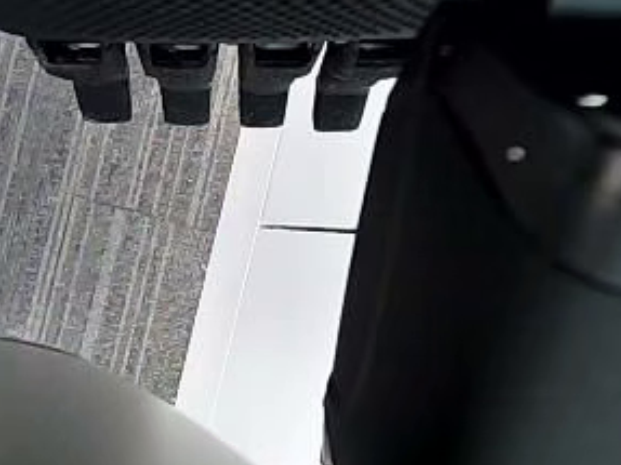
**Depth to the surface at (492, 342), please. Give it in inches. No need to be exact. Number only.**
2

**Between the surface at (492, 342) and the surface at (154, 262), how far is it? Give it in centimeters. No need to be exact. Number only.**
61

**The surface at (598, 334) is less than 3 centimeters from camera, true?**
No

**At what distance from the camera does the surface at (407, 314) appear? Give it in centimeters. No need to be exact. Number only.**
5

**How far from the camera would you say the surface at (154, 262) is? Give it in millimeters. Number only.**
637

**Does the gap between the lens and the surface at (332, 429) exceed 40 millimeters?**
Yes

